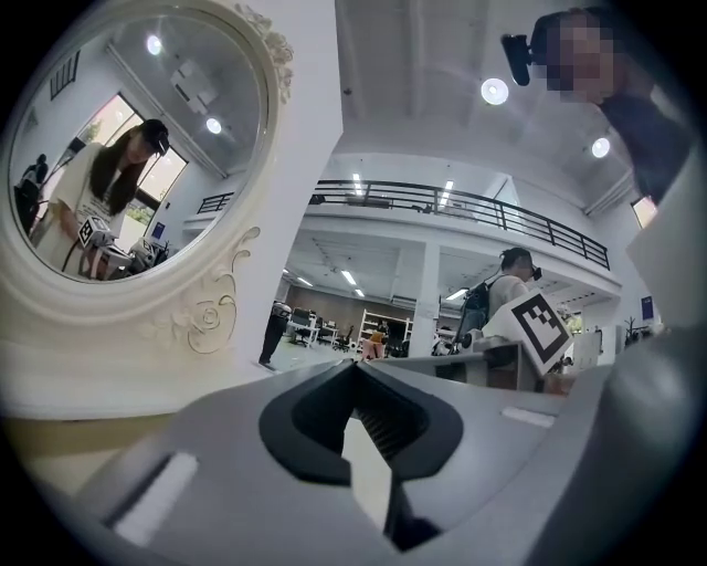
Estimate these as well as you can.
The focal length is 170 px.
The distance between the lens and the surface at x=439, y=226 is 2.33 m.
The range from the camera to the surface at x=307, y=299 is 5.49 m.
A straight line from the surface at x=439, y=226 to the surface at x=369, y=180 would be 1.70 m long.
The depth gap between the surface at x=369, y=237 and the farther surface at x=369, y=180 is 0.41 m.
Measured from the camera, the surface at x=267, y=308 is 0.53 m away.
In this image, the depth of the surface at x=428, y=153 is roughly 3.13 m.
